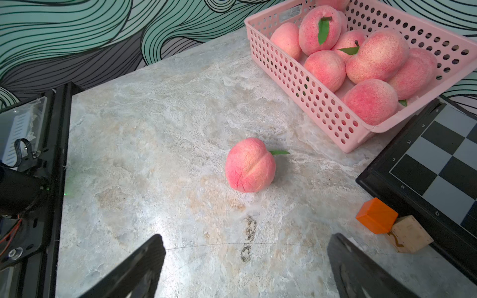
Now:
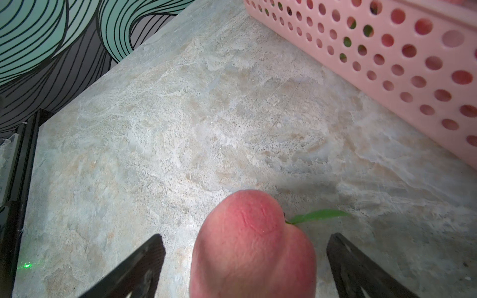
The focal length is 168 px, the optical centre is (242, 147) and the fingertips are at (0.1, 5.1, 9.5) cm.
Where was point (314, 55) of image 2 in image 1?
[285, 90]
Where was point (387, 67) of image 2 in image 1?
[312, 102]
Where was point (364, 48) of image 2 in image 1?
[304, 92]
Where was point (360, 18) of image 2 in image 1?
[303, 80]
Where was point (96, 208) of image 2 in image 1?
[139, 155]
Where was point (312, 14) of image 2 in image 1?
[286, 72]
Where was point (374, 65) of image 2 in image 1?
[308, 100]
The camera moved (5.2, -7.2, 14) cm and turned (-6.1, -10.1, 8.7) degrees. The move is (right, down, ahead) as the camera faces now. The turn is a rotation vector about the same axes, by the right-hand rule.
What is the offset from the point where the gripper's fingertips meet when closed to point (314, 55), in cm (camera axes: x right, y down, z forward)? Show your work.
Match in image 1: (285, 90)
Lens distortion: small
With the camera's turn undone = (285, 90) rotated by (6.1, 10.1, -8.7) degrees = (309, 56)
Parallax in x = 309 - 314 = -5 px, too small to triangulate
Depth ≈ 18.3 cm
Right of the camera ≈ 7.8 cm
Down from the camera ≈ -9.3 cm
From the fingertips = (right, down, depth) - fingertips = (7.8, -9.3, 18.3) - (0.1, 5.1, 9.5) = (7.7, -14.4, 8.8) cm
Between the fingers? no
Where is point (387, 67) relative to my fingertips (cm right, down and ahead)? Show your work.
Match in image 1: (312, 102)
Lens distortion: small
With the camera's turn undone = (312, 102) rotated by (6.1, 10.1, -8.7) degrees = (343, 63)
Parallax in x = 343 - 387 = -44 px
Pixels from centre = 343 - 242 = 101 px
Depth = (focal length × move right - pixels from centre × move ahead) / parallax = (168 × 5.2 - 101 × 14) / (-44) = (873.6 - 1414) / (-44) = -540.4 / (-44) = 12.3 cm
Right of the camera ≈ 10.7 cm
Down from the camera ≈ -5.5 cm
From the fingertips = (right, down, depth) - fingertips = (10.7, -5.5, 12.3) - (0.1, 5.1, 9.5) = (10.6, -10.6, 2.8) cm
Between the fingers? no
